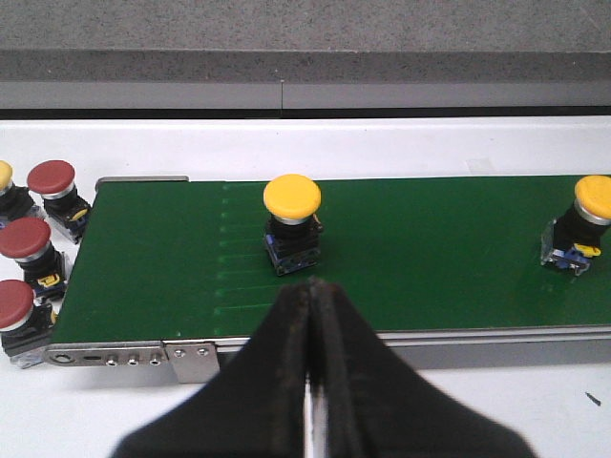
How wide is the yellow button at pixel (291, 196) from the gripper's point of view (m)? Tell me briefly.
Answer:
Somewhere near 0.038 m.
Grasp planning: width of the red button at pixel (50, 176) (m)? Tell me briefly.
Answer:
0.037 m or so.
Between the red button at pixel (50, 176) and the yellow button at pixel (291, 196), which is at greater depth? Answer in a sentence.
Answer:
The red button lies farther out.
